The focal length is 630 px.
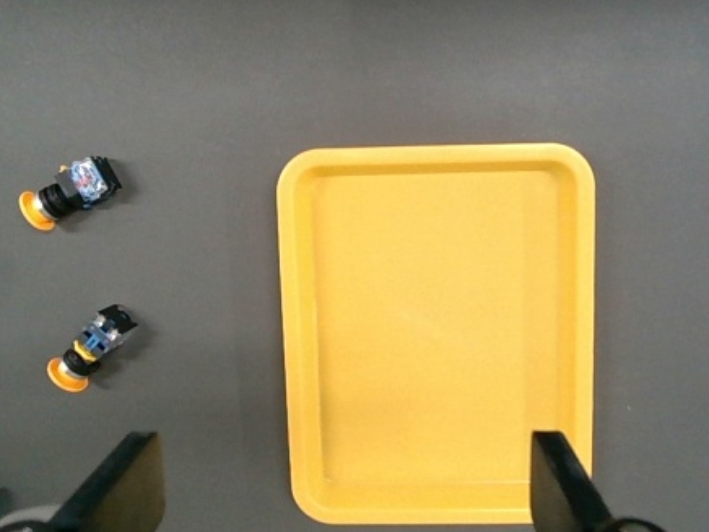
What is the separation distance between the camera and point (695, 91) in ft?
1.714

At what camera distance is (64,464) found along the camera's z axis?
625 mm

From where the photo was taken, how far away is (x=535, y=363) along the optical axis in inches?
22.48

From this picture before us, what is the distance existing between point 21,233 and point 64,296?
0.231 ft

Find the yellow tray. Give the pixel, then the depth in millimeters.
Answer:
(436, 329), 573 millimeters

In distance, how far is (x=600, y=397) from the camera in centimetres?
57.3

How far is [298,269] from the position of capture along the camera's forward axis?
550 mm

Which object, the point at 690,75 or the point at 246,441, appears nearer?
the point at 690,75

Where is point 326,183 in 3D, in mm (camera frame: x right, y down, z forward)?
(-25, -74, 557)

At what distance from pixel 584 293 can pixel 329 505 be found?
11.70 inches

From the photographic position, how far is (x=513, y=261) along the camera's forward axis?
55.7cm

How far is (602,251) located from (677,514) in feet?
0.853

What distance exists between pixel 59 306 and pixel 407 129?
1.193 ft

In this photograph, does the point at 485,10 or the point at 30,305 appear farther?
the point at 30,305

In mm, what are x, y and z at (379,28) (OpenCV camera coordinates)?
(22, -207, 535)

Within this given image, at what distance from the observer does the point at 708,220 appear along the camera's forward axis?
53.9 cm

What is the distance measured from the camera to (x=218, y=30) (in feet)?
1.793
